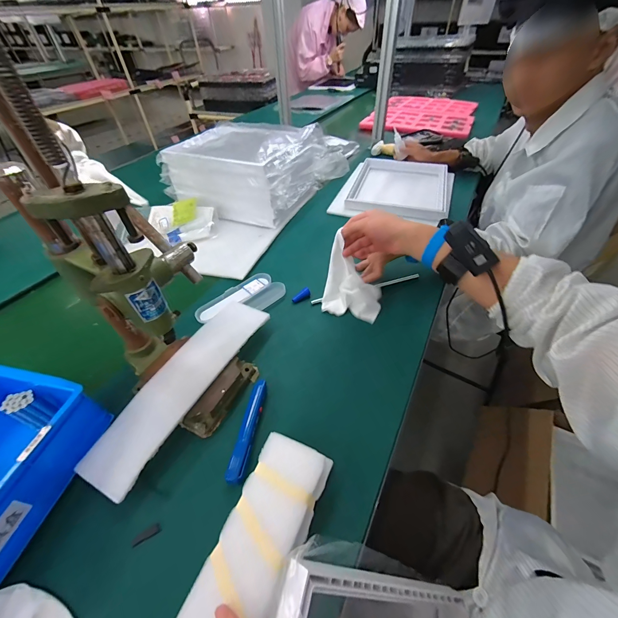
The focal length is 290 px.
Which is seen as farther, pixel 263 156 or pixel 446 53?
pixel 446 53

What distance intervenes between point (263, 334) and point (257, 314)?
0.04 m

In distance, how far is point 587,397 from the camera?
0.27m

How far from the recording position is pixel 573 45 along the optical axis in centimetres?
49.7

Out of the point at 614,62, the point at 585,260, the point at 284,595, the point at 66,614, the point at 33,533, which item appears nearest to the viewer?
the point at 284,595

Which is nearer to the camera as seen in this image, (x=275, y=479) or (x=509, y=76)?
(x=275, y=479)

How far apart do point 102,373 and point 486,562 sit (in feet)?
3.04

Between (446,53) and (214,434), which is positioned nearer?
(214,434)

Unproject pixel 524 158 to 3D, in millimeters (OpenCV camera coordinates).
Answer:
(496, -346, 660)

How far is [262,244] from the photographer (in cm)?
70.5

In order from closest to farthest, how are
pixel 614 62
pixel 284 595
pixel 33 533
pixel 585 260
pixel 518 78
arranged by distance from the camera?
1. pixel 284 595
2. pixel 33 533
3. pixel 518 78
4. pixel 585 260
5. pixel 614 62

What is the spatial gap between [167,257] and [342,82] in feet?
6.88

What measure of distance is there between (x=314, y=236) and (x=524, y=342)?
56.3cm

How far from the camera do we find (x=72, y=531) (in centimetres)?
33.7

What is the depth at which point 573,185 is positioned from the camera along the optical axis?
52.9 centimetres

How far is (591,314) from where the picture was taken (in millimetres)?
292

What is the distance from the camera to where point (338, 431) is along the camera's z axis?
1.384 feet

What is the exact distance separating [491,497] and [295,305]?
0.49 meters

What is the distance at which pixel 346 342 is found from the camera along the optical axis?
0.51 metres

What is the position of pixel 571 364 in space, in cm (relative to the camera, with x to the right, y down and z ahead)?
(25.1, 5.3, 27.4)

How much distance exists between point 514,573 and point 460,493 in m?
0.11

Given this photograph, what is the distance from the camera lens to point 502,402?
1009 millimetres

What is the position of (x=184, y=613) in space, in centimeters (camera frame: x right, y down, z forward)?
(-11.5, 28.2, 26.6)
